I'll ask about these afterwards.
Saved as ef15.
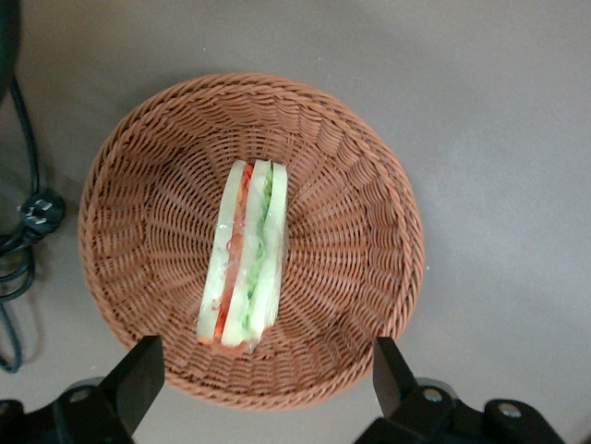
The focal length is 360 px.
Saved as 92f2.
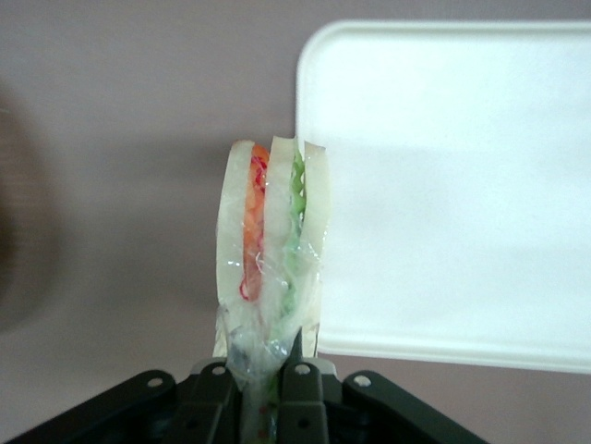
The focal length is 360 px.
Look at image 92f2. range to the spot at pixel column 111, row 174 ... 29.9 cm
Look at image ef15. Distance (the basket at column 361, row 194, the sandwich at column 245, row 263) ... 12.3 cm
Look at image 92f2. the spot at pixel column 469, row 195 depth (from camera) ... 27.4 cm
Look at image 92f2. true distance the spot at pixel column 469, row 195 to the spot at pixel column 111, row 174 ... 29.0 cm
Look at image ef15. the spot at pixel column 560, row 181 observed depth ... 31.2 cm
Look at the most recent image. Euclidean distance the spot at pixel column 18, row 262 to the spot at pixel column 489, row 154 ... 42.2 cm
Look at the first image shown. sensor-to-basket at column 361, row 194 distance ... 31.5 cm
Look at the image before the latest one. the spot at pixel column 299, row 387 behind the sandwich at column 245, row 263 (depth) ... 7.1 cm
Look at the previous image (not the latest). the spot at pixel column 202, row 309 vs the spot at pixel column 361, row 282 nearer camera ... the spot at pixel column 202, row 309
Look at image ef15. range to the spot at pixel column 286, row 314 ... 34.8 cm
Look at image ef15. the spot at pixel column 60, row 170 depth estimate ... 35.5 cm
